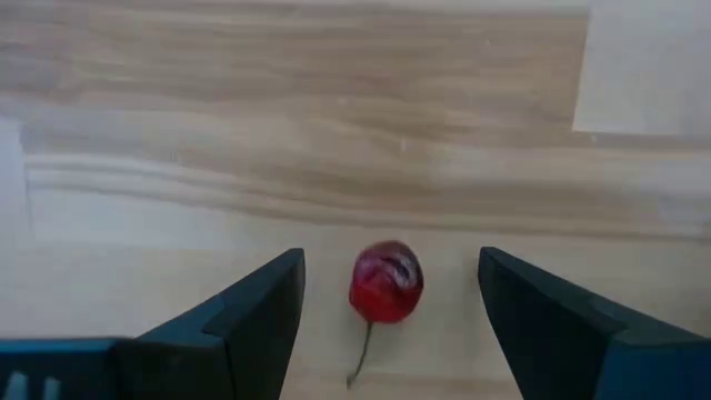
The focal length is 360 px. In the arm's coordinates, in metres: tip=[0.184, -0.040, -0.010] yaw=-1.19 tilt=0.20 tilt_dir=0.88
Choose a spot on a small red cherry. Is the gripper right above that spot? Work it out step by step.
Small red cherry: at (386, 282)
Where the gripper would land: (395, 264)
Gap right in the image ≈ -0.003 m
Gap up in the image ≈ -0.002 m
Image right, in the arm's axes = (cos(yaw), sin(yaw)) = (cos(-1.19), sin(-1.19)) = (0.372, -0.928)
Image up, in the arm's axes = (-sin(yaw), cos(yaw)) = (0.928, 0.372)
Move = gap right × image right + gap up × image up = -0.003 × (0.372, -0.928) + (-0.002) × (0.928, 0.372) = (-0.003, 0.002) m
New position = tip + move = (0.184, -0.040) + (-0.003, 0.002) = (0.181, -0.038) m
Distance to move = √((-0.003)² + 0.002²) = 0.004 m
Lined up (within 0.02 m)? 0.004 < 0.02, so yes
